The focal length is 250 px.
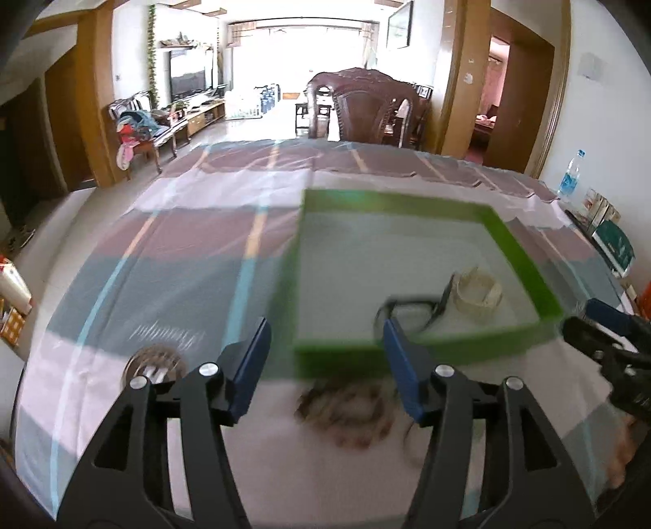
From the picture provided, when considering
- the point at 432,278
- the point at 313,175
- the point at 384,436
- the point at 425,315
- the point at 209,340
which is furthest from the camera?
the point at 313,175

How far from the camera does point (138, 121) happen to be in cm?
184.5

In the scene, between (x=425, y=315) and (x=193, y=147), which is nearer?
(x=425, y=315)

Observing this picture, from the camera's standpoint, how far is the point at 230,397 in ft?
0.210

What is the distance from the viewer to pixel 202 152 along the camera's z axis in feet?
1.861

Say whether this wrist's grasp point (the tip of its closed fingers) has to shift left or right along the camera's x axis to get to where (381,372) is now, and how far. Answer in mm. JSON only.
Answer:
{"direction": "right", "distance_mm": 46}

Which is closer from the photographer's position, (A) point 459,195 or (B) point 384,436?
(B) point 384,436

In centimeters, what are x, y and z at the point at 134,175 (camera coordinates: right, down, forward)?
(-230.0, -98.9, 223.2)

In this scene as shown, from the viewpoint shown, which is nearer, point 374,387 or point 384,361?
point 384,361

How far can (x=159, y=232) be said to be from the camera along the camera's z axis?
0.328 m

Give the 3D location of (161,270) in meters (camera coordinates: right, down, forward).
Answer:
(-0.212, 0.017, 0.273)

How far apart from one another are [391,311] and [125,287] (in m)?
0.328

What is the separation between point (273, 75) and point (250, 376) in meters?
5.768

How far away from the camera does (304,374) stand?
0.185 meters

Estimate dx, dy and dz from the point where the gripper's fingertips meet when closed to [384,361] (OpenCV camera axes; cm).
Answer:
(4.3, 4.1, 3.8)

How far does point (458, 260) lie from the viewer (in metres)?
0.314

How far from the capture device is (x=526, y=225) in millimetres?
426

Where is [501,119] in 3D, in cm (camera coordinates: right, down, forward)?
(223.9, -176.8, 223.8)

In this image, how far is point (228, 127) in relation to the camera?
3508 millimetres

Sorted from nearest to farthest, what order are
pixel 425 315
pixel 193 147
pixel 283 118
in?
pixel 425 315 < pixel 193 147 < pixel 283 118

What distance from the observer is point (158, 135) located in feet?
6.887

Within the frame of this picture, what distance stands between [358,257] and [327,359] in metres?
0.168

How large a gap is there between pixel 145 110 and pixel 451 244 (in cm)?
356.4

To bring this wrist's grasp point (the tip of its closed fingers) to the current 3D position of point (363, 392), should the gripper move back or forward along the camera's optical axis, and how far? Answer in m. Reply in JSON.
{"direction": "forward", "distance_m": 0.058}

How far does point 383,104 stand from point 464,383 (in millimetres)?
1005

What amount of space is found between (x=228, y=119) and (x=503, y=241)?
16.381 feet

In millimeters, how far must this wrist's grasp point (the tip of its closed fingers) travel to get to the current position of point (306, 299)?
128
